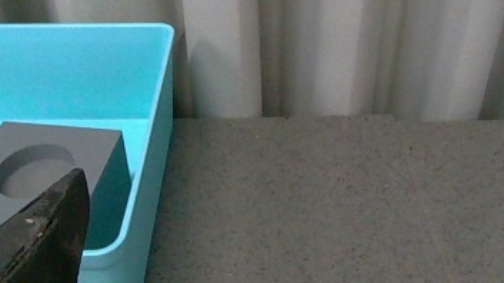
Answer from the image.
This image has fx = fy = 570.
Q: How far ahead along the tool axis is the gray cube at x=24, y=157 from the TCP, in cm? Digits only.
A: 22.6
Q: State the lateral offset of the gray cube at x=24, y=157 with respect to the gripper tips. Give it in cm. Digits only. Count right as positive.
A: -17.4
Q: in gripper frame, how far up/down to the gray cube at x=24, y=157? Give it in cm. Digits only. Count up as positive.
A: -18.6
